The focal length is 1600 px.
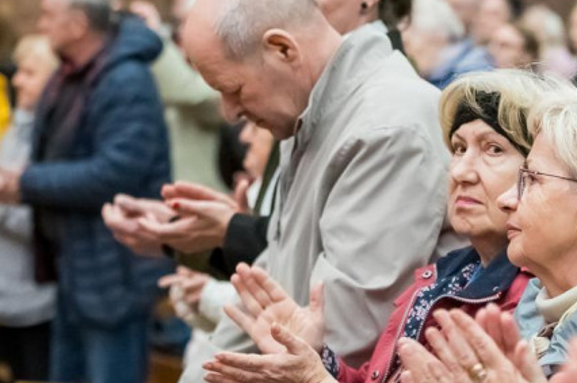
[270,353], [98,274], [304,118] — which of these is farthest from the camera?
[98,274]

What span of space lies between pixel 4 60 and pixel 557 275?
569 cm

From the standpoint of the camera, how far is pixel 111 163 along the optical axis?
5.74 metres

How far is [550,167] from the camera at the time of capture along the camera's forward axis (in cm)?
263

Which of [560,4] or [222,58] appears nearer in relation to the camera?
[222,58]

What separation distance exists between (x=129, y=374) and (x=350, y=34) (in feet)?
8.55

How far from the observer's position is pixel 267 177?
4.07 m

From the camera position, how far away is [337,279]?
319cm

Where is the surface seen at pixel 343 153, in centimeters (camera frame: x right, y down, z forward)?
(11, -8, 328)

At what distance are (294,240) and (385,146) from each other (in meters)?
0.33

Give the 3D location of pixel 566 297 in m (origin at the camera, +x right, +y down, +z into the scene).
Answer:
(0.45, 0.17, 2.55)

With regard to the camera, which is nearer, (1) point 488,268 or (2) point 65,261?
(1) point 488,268

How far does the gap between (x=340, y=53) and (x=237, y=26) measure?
228 millimetres

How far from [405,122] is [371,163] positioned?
0.37 feet

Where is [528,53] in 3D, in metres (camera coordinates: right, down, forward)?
(1.29, -0.74, 8.51)

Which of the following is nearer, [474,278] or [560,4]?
[474,278]

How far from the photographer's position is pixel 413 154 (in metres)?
3.27

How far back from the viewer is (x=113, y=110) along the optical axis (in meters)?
5.86

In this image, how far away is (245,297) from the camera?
9.74ft

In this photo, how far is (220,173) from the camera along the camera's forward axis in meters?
6.96

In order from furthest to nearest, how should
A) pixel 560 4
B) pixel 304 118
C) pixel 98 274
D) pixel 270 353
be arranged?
pixel 560 4 > pixel 98 274 > pixel 304 118 > pixel 270 353

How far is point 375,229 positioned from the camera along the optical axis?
3.23 m

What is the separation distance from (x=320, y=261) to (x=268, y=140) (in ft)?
5.12
